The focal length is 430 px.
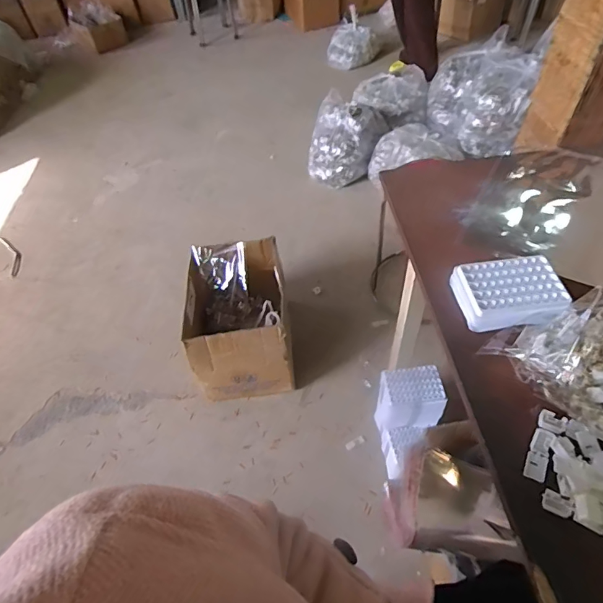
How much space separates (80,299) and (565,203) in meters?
1.599

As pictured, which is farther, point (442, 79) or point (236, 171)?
point (236, 171)

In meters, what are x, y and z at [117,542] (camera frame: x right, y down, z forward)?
(-0.089, 0.116, 0.207)

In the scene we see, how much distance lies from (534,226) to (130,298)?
1.390 metres

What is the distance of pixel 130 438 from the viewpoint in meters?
1.287

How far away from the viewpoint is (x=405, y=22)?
2347 millimetres

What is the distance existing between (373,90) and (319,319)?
127.9cm

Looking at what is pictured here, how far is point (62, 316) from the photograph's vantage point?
1597 millimetres

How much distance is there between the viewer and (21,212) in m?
2.086

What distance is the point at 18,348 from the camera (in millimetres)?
1502

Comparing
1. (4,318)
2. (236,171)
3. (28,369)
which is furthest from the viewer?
(236,171)

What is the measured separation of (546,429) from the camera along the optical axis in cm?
47.1

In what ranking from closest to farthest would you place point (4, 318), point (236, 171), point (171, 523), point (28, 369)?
point (171, 523) < point (28, 369) < point (4, 318) < point (236, 171)

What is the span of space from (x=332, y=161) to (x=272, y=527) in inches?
67.07

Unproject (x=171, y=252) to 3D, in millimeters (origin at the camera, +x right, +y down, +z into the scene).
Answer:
(-532, -198, 1751)

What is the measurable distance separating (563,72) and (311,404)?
1264 mm

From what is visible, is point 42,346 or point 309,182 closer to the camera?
point 42,346

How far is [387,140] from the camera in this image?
177.7 cm

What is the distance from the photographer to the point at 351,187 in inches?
76.92

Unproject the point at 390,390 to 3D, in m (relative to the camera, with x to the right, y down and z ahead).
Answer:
(0.200, 0.200, 0.960)

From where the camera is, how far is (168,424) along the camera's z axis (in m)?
1.299

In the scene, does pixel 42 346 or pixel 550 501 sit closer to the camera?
pixel 550 501

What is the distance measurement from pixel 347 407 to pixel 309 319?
0.350 metres
